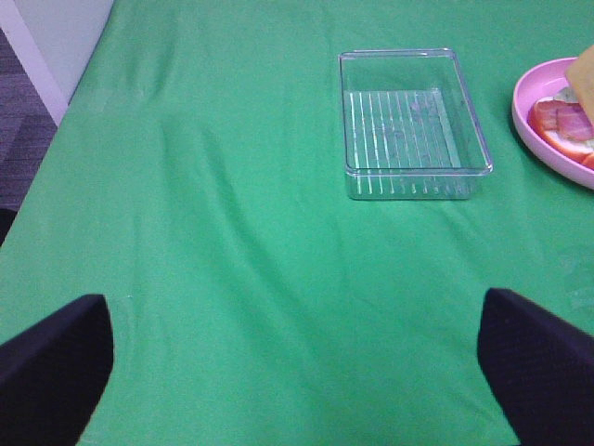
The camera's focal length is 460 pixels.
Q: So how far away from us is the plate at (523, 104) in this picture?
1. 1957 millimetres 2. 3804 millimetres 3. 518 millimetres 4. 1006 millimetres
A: 3
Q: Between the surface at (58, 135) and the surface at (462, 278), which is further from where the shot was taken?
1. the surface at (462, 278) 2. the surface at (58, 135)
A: 2
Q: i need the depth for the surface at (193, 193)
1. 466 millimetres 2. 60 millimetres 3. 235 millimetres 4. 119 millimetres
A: 1
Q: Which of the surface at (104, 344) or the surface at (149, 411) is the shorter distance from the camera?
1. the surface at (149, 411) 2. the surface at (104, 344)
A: 2
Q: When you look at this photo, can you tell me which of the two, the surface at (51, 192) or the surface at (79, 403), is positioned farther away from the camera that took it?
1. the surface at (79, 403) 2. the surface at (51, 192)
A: 2
